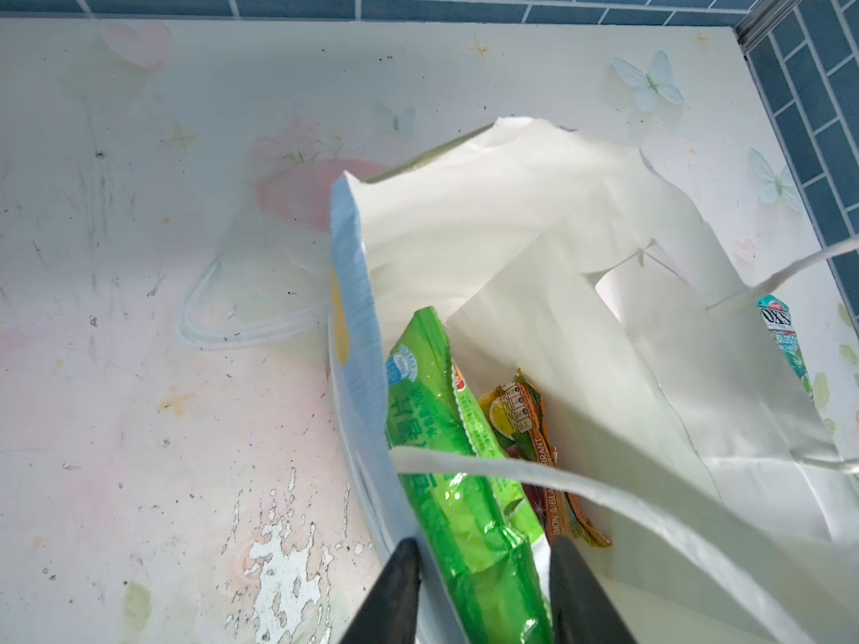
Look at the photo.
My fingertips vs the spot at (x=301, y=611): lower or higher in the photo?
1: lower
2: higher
2
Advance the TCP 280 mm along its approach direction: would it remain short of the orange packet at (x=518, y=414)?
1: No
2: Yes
1
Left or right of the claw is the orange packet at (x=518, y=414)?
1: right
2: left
1
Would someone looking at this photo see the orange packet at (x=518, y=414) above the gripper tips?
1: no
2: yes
2
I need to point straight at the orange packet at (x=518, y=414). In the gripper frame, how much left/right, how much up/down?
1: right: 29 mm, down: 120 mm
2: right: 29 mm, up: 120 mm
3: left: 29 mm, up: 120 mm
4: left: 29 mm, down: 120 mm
1
